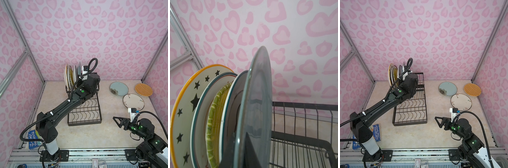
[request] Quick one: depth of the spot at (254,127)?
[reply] 13.1 centimetres
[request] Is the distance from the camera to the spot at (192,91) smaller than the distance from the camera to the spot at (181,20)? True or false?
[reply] true
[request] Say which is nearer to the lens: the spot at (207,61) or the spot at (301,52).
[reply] the spot at (301,52)
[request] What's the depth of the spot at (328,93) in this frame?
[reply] 43.5 centimetres
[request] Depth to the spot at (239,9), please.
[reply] 34.5 centimetres
